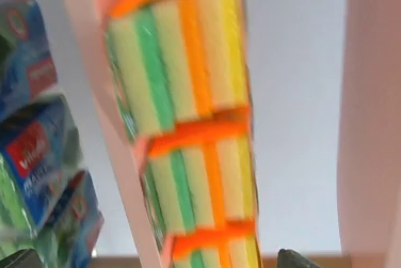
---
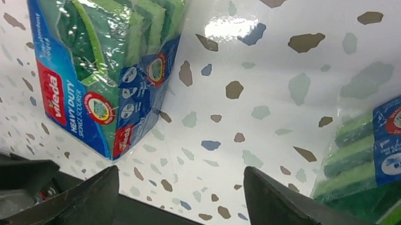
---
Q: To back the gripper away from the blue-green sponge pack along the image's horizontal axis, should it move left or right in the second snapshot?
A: right
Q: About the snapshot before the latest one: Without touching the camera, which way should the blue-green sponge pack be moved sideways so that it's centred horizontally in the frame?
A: right
